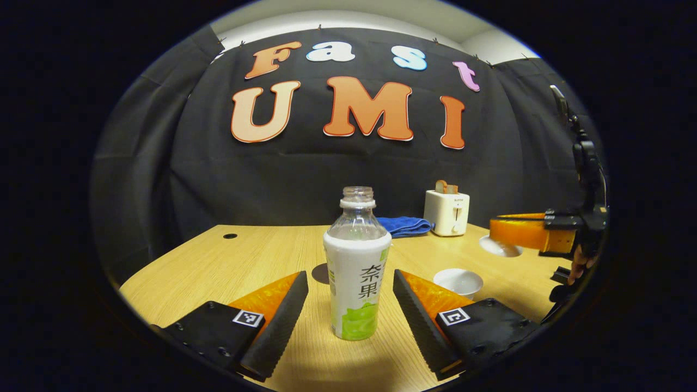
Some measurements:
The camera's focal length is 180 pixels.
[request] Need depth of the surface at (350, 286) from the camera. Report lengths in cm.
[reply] About 12.6 centimetres from the camera.
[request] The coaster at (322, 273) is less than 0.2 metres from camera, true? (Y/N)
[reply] N
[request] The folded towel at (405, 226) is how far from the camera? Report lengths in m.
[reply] 0.575 metres or so.
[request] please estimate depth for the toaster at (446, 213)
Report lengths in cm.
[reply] Somewhere near 52.2 centimetres.
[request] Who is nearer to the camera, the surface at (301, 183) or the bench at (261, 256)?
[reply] The closer one is the bench at (261, 256).
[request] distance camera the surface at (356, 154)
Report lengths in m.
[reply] Estimated at 0.637 metres.
